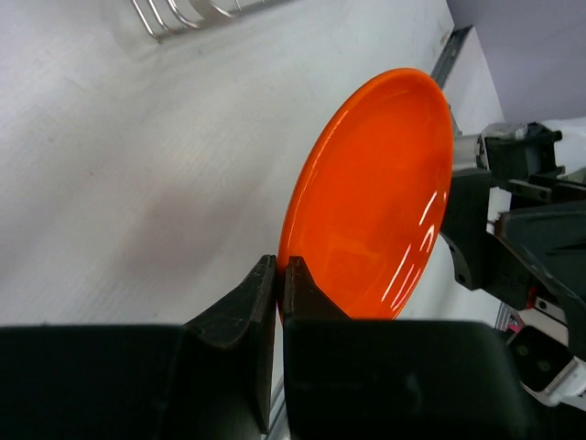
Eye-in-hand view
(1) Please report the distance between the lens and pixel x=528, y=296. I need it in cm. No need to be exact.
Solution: 26 cm or so.
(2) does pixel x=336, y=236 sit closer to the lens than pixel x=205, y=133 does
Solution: Yes.
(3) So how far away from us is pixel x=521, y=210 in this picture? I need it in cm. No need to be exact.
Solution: It's about 19 cm away.
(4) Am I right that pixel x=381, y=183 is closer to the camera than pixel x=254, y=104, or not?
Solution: Yes.
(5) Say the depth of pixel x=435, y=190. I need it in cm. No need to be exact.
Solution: 23 cm from the camera.
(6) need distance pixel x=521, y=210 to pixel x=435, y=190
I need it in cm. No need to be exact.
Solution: It comes to 5 cm.
